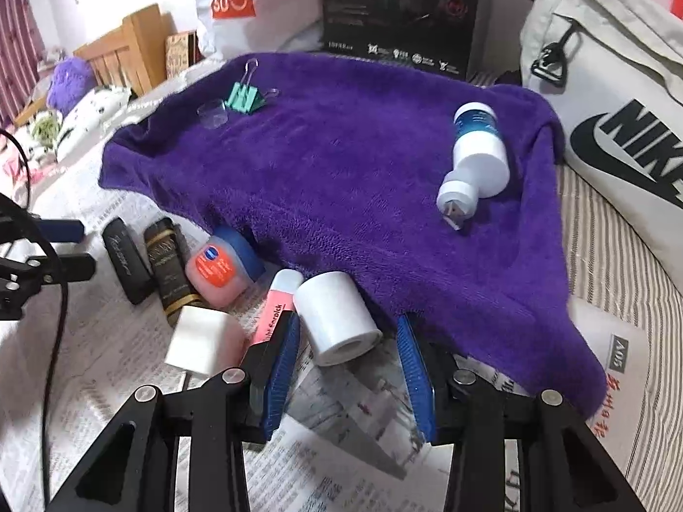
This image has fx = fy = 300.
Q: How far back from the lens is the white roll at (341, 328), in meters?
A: 0.106
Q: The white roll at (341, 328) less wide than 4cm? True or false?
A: true
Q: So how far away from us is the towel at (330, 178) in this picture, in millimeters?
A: 194
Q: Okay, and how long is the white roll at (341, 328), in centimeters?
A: 3.7
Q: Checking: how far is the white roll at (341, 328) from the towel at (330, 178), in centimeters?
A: 11.5
